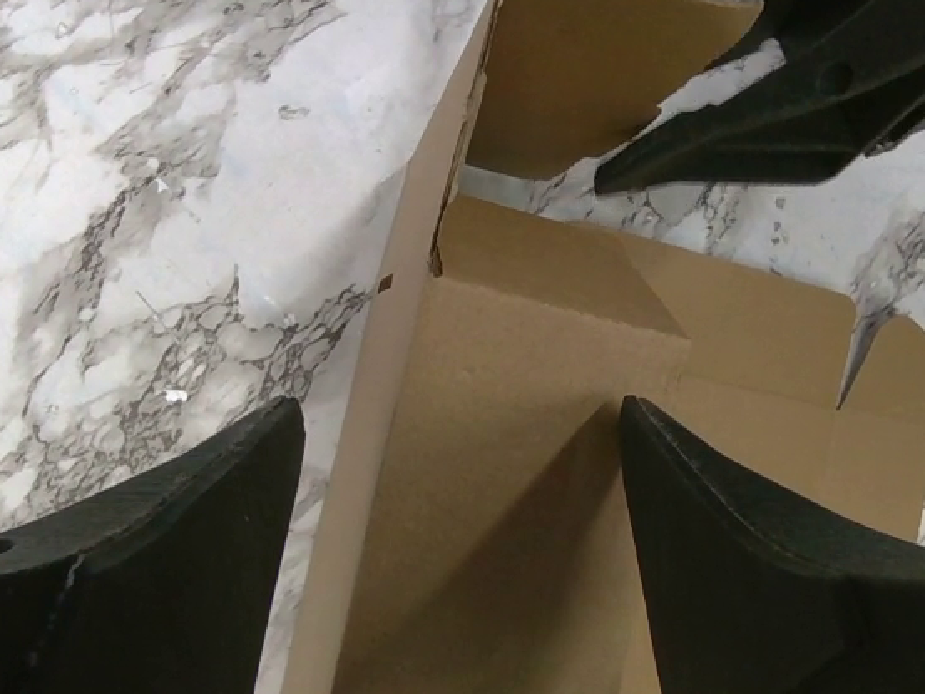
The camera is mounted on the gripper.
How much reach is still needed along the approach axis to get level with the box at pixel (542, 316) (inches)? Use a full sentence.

Along the tool axis, the box at pixel (542, 316) sits beyond the tool tip by 0.5 inches.

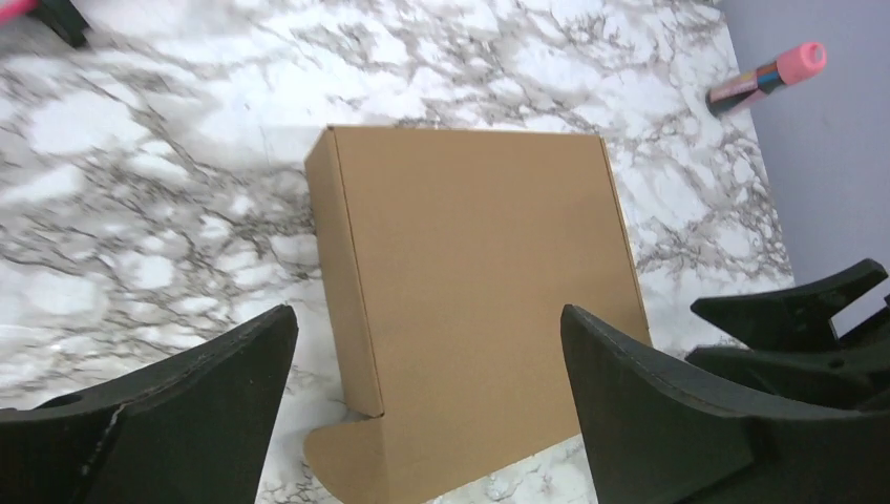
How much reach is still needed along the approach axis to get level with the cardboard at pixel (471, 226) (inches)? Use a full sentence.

Along the tool axis, the cardboard at pixel (471, 226) sits beyond the tool tip by 5.7 inches.

